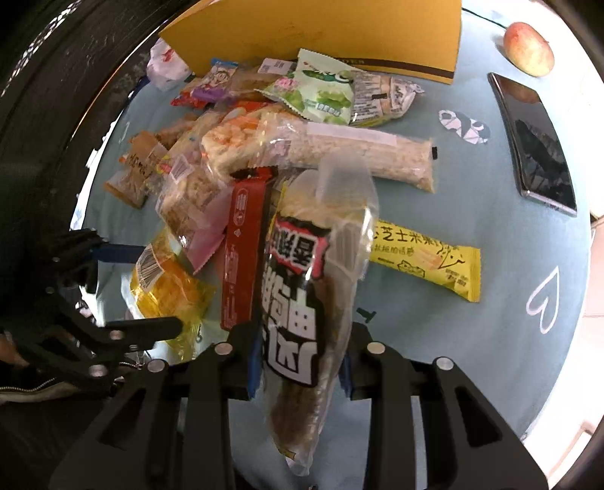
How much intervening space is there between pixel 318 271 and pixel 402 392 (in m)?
0.048

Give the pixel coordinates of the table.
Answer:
(509, 264)

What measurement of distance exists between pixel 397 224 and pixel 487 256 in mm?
72

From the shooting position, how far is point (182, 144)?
8.08 inches

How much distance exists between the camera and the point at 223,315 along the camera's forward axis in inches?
6.20

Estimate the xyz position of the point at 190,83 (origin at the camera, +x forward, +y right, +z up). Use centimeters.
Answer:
(24.1, -15.3, 23.0)

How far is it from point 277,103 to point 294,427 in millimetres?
228

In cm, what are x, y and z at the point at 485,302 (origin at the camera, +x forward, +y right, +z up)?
(11.8, 12.6, -3.8)

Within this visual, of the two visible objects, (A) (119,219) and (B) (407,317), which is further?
(A) (119,219)

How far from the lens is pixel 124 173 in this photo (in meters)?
0.210

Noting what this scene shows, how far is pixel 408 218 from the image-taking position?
0.484ft

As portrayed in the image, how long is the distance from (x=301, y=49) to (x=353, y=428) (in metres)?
0.336

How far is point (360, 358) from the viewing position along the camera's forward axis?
0.075 m

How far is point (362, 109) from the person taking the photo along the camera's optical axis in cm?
15.3

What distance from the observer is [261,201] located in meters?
0.144

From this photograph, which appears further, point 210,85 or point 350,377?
point 210,85

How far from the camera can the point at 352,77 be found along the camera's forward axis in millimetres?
163

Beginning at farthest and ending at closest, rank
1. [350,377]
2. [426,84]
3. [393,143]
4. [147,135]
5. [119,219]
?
[119,219] > [147,135] > [426,84] > [393,143] > [350,377]
